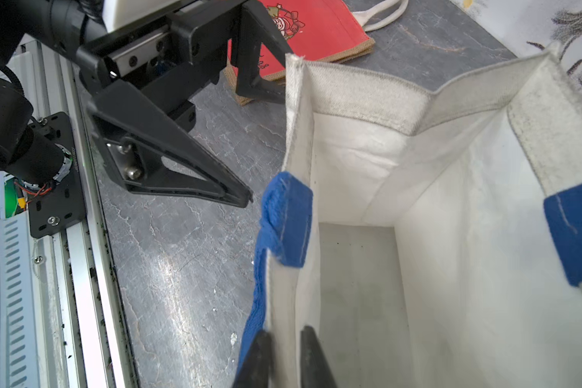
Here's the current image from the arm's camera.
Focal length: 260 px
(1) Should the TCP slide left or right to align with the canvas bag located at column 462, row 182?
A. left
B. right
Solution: B. right
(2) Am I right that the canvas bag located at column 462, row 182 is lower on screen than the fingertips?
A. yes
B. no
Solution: B. no
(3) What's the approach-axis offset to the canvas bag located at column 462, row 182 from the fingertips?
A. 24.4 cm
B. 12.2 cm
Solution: B. 12.2 cm
